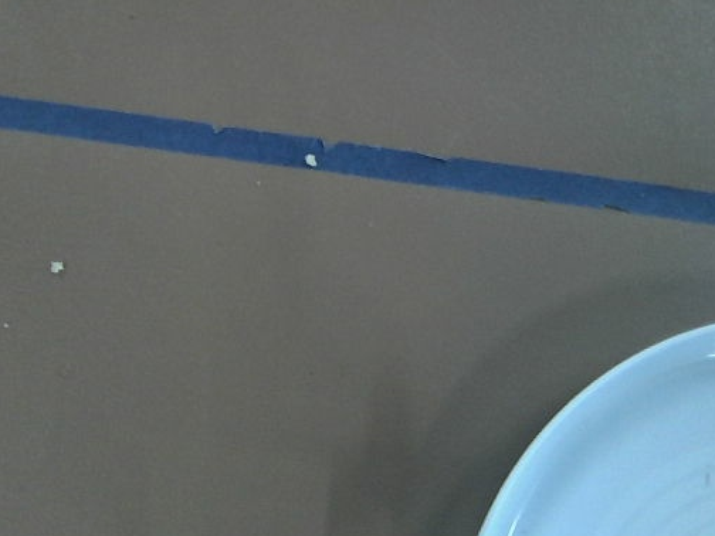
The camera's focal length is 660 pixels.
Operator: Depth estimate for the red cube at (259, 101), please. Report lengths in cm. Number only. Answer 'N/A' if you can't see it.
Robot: N/A
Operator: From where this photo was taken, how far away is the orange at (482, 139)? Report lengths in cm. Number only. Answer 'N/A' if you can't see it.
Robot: N/A
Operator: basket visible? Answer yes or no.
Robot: No
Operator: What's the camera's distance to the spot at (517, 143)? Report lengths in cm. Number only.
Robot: 19.9
